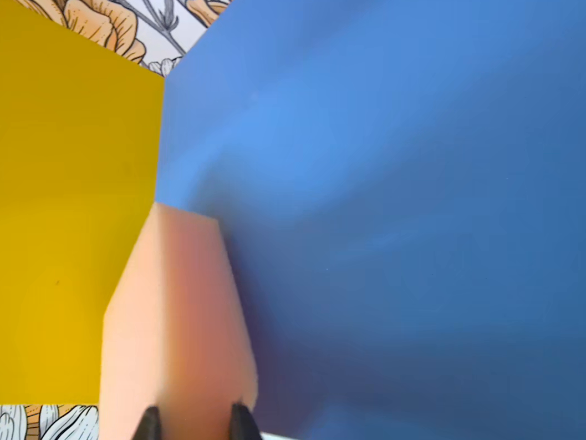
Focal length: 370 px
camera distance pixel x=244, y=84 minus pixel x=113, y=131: -3.1 cm
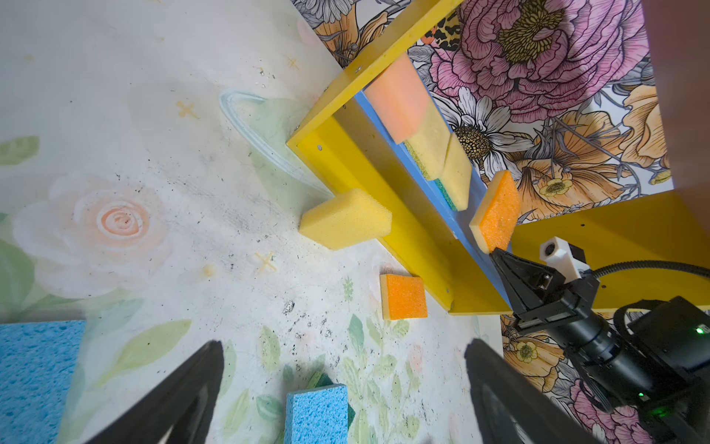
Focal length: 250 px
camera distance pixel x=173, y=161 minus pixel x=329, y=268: -10.8 cm
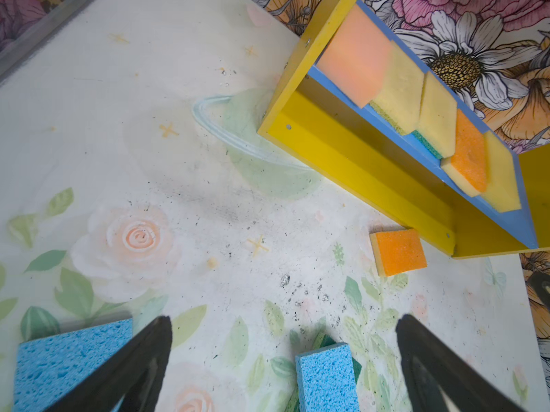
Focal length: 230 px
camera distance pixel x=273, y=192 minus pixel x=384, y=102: 8.9 cm
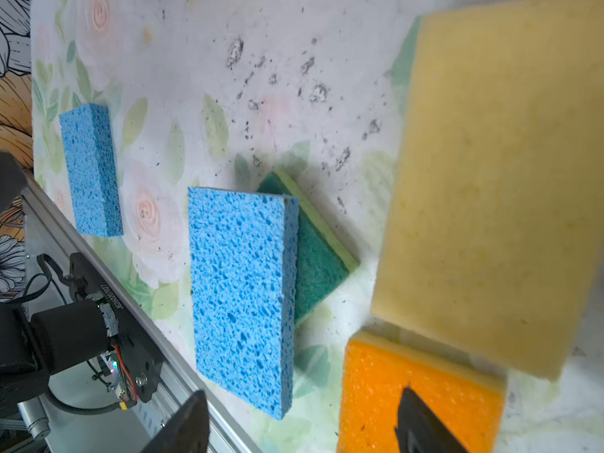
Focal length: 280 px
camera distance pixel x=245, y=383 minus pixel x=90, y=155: -11.6 cm
